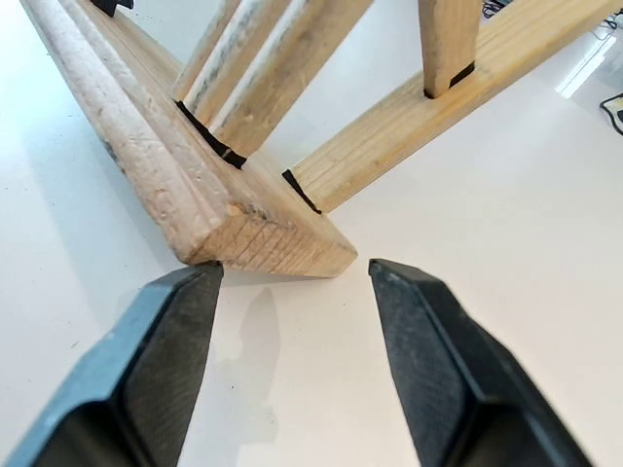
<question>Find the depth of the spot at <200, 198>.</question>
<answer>0.085 meters</answer>
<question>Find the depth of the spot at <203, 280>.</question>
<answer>0.081 meters</answer>
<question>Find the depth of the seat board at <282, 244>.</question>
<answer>0.111 meters</answer>
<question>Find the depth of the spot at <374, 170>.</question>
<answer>0.167 meters</answer>
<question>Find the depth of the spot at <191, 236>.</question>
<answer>0.084 meters</answer>
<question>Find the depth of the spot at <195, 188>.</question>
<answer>0.086 meters</answer>
